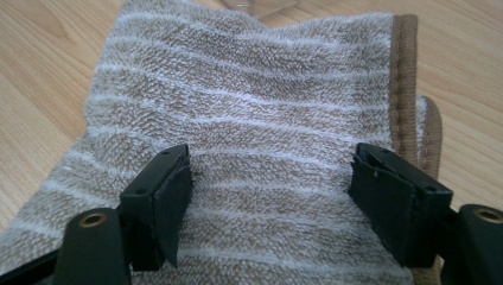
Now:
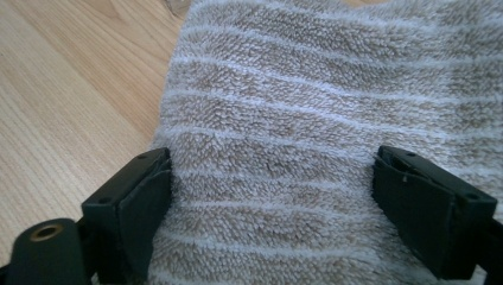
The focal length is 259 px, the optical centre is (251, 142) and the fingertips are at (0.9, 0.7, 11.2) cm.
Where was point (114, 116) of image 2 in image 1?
[55, 134]
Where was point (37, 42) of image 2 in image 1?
out of view
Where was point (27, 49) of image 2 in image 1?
out of view
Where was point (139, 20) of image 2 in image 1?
[87, 40]
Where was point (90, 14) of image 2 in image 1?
[36, 33]
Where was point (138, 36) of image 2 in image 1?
[85, 55]
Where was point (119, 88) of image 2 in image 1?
[62, 106]
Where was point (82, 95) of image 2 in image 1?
[22, 114]
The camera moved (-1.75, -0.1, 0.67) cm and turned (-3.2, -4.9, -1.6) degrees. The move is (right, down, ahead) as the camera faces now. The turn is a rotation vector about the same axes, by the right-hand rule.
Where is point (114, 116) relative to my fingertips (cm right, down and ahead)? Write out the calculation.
Match in image 1: (55, 134)
Lens distortion: small
Without the rotation = (55, 134) rotated by (3.2, 4.9, 1.6) degrees = (88, 115)
Disparity in x = 88 − 114 = -26 px
Pixels from centre = 88 − 251 = -163 px
Depth = (focal length × move right − pixels from centre × move ahead) / disparity = (259 × (-1.75) − (-163) × 0.67) / (-26) = (-453.25 − (-109.21)) / (-26) = -344.04 / (-26) = 13.2 cm
Right of the camera = (x − centre x) × depth / focal length = (114 − 251) × 13.2 / 259 = -7.0 cm
Down from the camera = (y − centre y) × depth / focal length = (116 − 142) × 13.2 / 259 = -1.3 cm
Offset = (right, down, depth) − fingertips = (-7.0, -1.3, 13.2) − (0.9, 0.7, 11.2) = (-7.9, -2.0, 2.0) cm
Between the fingers? no
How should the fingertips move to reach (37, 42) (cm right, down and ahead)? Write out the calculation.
Match in image 1: out of view, so can't triangulate
Depth ≈ 14.6 cm
Right of the camera ≈ -12.2 cm
Down from the camera ≈ -5.7 cm
Offset = (right, down, depth) − fingertips = (-12.2, -5.7, 14.6) − (0.9, 0.7, 11.2) = (-13.1, -6.4, 3.4) cm
Between the fingers? no
